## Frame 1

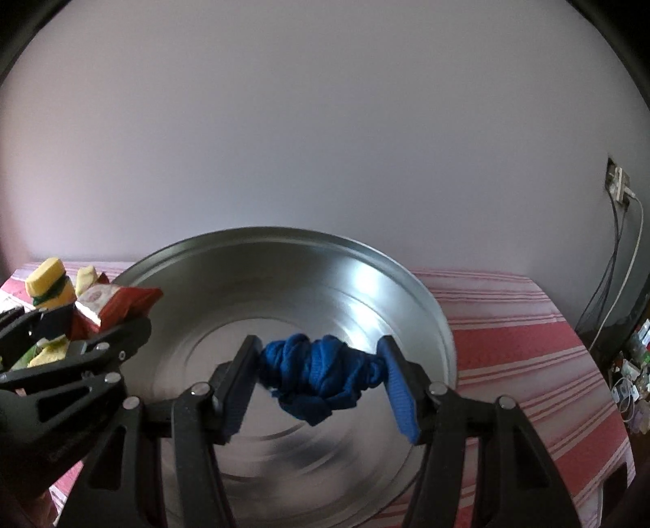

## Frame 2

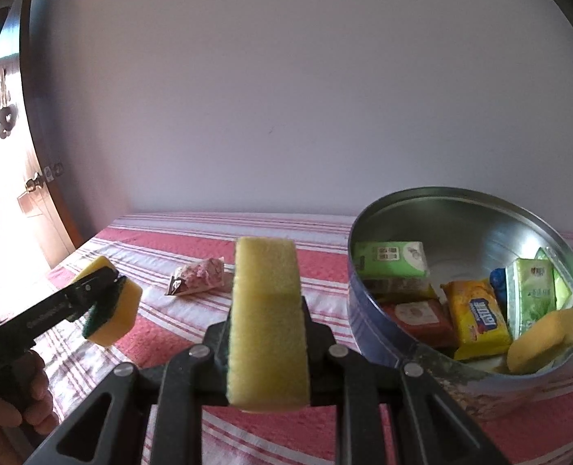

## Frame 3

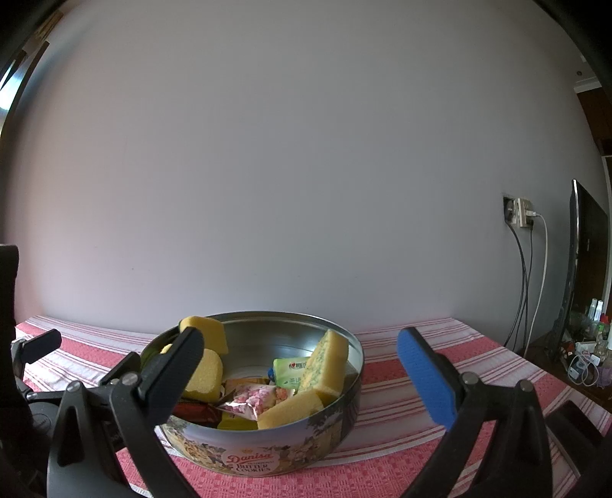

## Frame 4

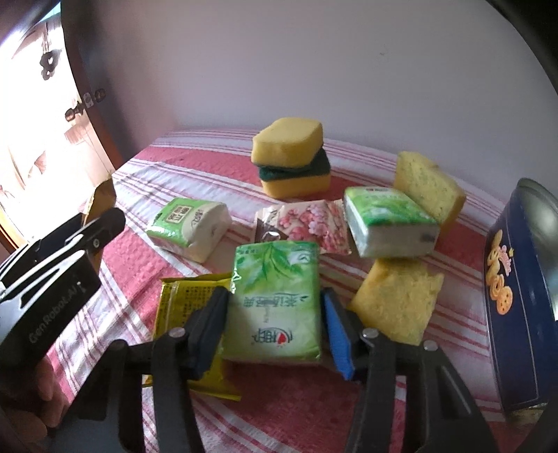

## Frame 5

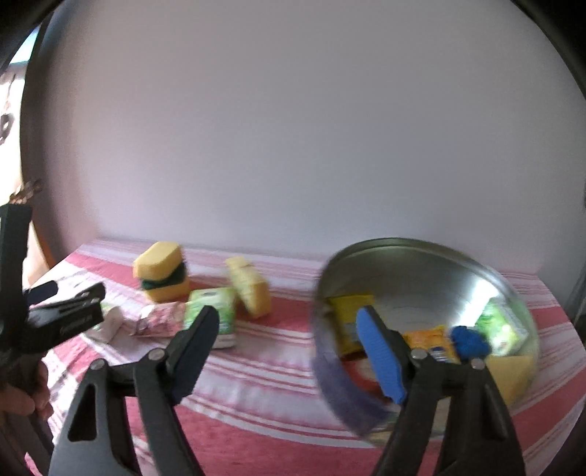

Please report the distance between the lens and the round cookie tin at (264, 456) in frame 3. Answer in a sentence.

The distance between the camera and the round cookie tin at (264, 456) in frame 3 comes out to 13 centimetres.

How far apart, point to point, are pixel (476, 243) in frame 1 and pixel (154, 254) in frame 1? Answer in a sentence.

Pixel (154, 254) in frame 1 lies at a distance from pixel (476, 243) in frame 1 of about 35 centimetres.

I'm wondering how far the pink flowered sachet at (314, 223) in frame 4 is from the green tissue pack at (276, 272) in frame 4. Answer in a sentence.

As the crow flies, the green tissue pack at (276, 272) in frame 4 to the pink flowered sachet at (314, 223) in frame 4 is 5 centimetres.

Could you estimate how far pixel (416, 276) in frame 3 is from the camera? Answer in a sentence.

Along the camera's viewing axis, pixel (416, 276) in frame 3 is 42 centimetres out.

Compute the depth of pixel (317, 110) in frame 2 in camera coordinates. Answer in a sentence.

From the lens, pixel (317, 110) in frame 2 is about 29 centimetres away.

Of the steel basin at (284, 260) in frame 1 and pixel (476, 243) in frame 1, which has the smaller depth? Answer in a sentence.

The nearer to the camera, of the steel basin at (284, 260) in frame 1 and pixel (476, 243) in frame 1, is the steel basin at (284, 260) in frame 1.

